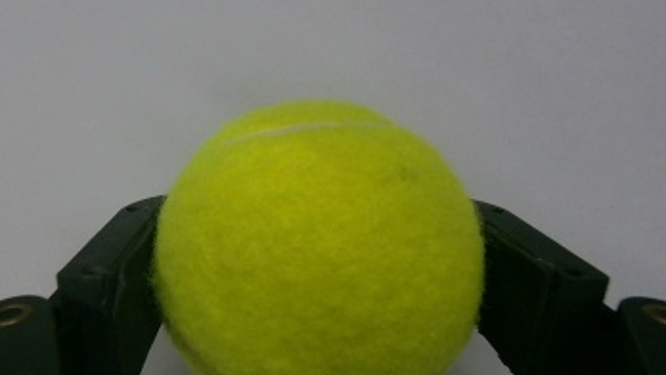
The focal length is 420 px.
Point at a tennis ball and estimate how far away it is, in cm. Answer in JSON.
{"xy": [318, 276], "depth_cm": 6.2}
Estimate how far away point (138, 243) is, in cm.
7.7
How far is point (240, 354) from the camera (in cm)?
6.5
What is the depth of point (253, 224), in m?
0.064
